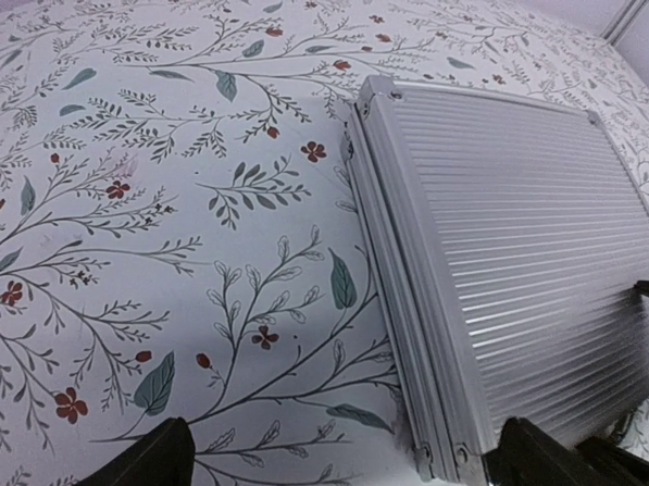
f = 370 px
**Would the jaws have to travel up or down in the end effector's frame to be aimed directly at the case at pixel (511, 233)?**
It's up in the gripper's frame.

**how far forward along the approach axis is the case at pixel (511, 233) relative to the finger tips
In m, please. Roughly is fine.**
0.09 metres in the pointing direction.

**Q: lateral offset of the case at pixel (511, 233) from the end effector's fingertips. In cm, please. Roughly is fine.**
It comes to 8 centimetres to the right.

